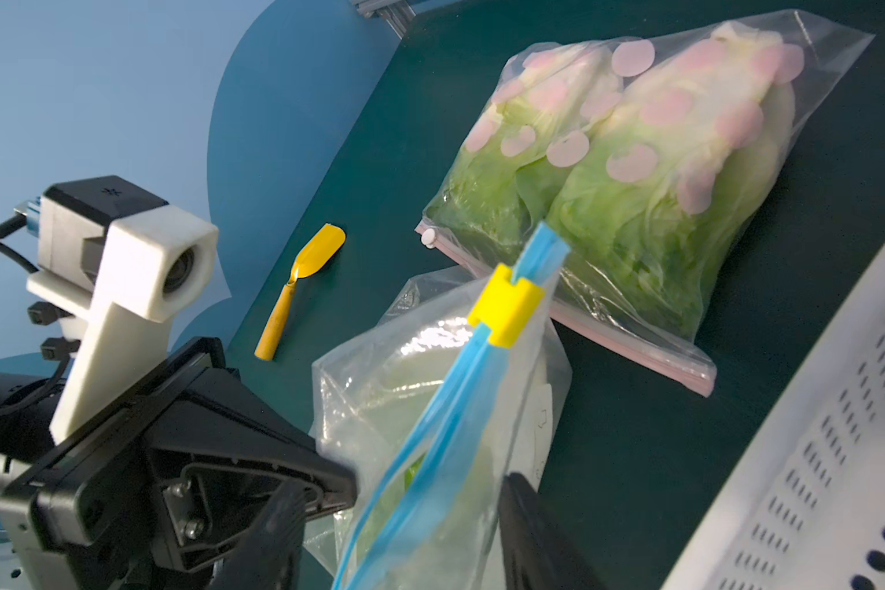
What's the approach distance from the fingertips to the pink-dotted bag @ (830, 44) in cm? Estimated 18.0 cm.
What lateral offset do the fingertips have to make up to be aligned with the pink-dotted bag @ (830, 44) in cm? It comes to 23.7 cm right.
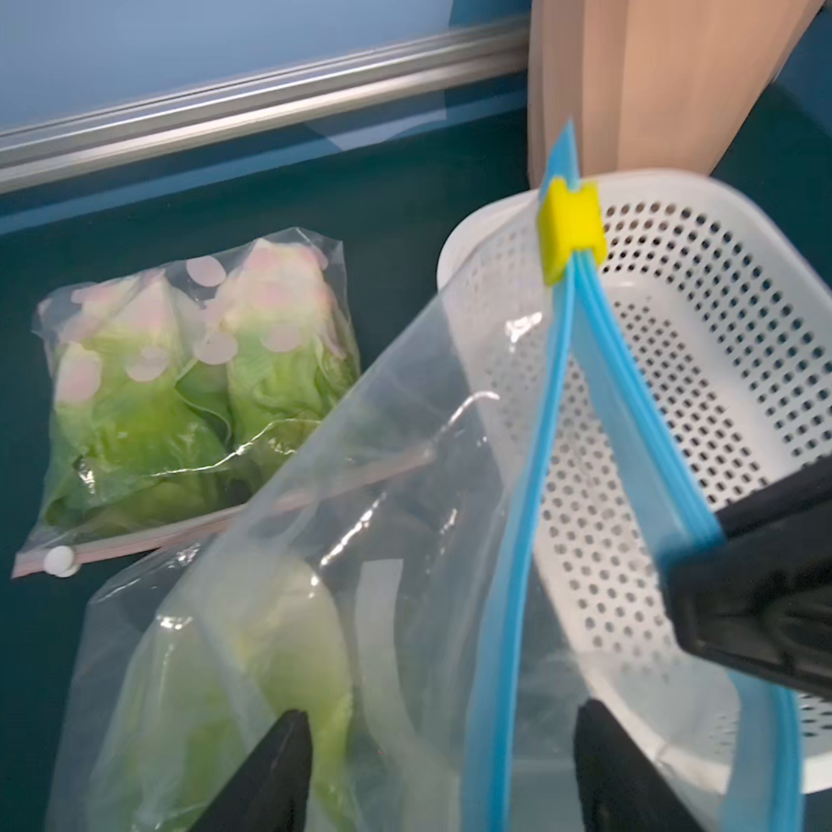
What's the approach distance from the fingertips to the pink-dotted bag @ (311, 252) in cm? Estimated 29.4 cm.
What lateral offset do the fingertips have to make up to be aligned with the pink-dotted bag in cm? It comes to 9.1 cm left.
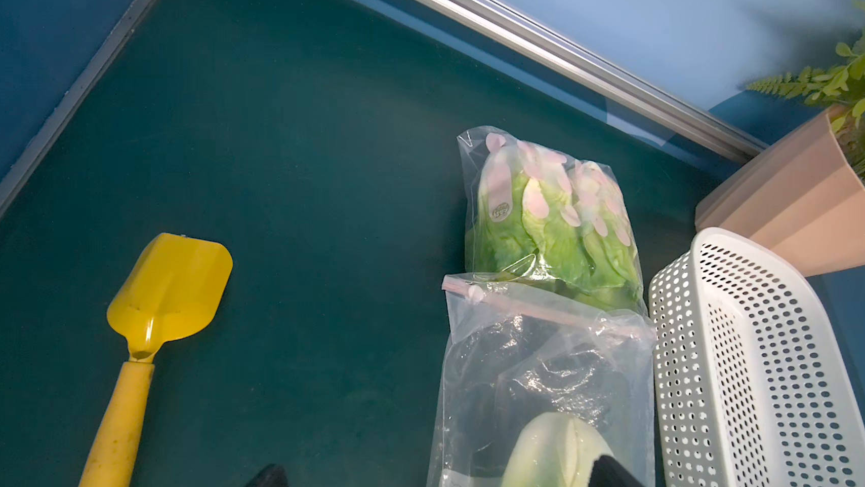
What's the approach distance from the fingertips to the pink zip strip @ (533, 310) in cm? Estimated 19.3 cm.
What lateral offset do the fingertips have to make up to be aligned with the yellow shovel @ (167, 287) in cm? It comes to 18.7 cm left.
